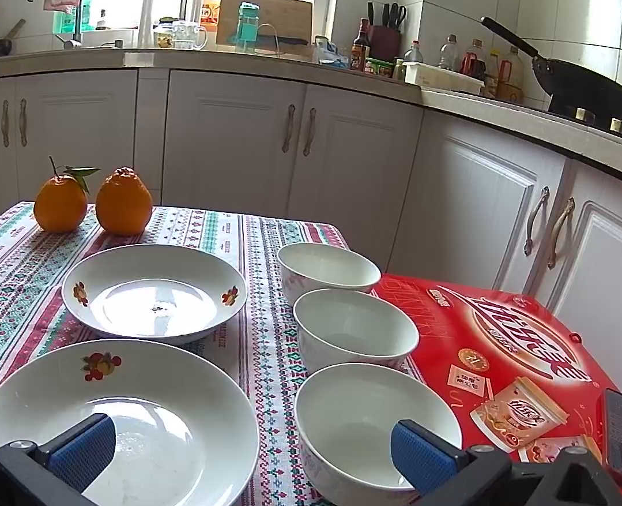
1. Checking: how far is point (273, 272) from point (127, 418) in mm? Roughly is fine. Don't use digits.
three hundred two millimetres
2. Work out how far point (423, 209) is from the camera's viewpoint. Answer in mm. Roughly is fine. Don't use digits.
one thousand two hundred seventy-one millimetres
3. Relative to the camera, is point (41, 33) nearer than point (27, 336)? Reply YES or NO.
NO
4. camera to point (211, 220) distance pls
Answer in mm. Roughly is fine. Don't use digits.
six hundred seventy-three millimetres
